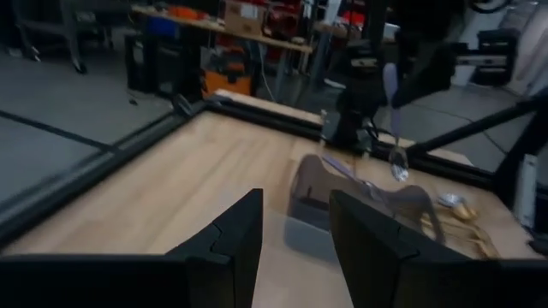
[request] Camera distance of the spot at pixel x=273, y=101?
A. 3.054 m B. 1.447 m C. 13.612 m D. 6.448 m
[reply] A
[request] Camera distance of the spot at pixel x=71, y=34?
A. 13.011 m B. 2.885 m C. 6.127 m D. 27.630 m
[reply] B
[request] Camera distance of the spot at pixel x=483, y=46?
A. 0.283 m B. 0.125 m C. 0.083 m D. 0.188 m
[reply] A
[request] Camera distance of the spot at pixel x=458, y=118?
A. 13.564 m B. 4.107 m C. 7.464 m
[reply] B
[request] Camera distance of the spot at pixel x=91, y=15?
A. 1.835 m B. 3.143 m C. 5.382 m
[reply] B
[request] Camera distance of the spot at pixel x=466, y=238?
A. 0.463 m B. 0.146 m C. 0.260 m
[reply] A
